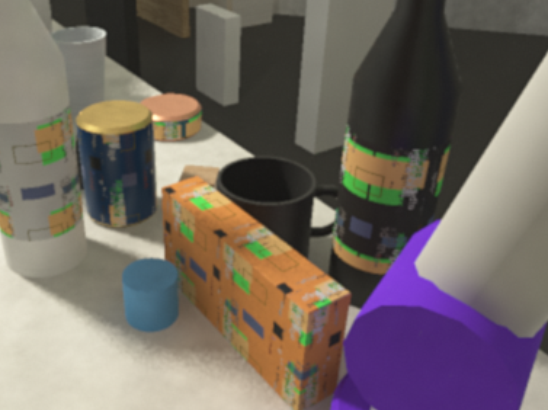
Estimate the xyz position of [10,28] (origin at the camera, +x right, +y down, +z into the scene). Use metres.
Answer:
(-0.192, -0.129, 0.419)

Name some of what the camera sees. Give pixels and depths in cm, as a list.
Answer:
- box (256, 292): 41.5 cm
- cup (83, 64): 77.5 cm
- can (173, 117): 74.8 cm

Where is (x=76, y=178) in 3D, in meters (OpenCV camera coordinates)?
(-0.172, -0.023, 0.510)

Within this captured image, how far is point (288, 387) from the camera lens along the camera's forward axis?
1.371 ft

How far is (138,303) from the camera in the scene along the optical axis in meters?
0.460

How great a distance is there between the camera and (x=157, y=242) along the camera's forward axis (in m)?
0.578

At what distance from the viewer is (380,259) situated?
487mm

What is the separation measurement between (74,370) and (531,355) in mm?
301

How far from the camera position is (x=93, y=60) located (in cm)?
78.1

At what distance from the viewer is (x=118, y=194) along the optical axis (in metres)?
0.570

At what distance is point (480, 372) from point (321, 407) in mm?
162

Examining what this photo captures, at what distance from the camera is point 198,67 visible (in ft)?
8.867

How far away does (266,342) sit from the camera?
42.4cm
